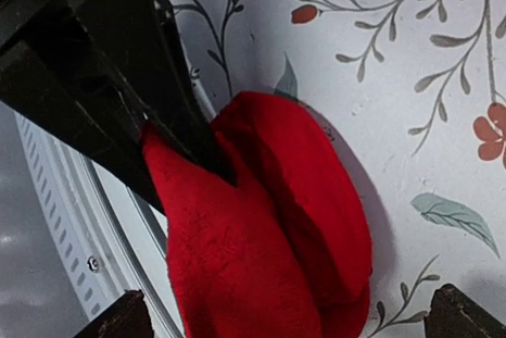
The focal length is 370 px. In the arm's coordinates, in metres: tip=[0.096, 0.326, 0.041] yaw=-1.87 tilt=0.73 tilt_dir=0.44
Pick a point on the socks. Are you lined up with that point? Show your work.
Socks: at (262, 243)
Spot straight below the gripper: (289, 311)
Gap right in the picture ~ -0.009 m
Gap up in the picture ~ 0.019 m
Picture right, in the arm's axes = (cos(yaw), sin(yaw)) = (cos(-1.87), sin(-1.87)) = (-0.295, -0.956)
Picture up, in the arm's axes = (-sin(yaw), cos(yaw)) = (0.956, -0.295)
Move = gap right * picture right + gap up * picture up = -0.009 * (-0.295, -0.956) + 0.019 * (0.956, -0.295) = (0.021, 0.003) m
Target = tip + move = (0.096, 0.326) + (0.021, 0.003) = (0.117, 0.329) m
Length of the move = sqrt(0.021**2 + 0.003**2) = 0.021 m
Lined up (within 0.02 m)? 0.021 >= 0.02, so no
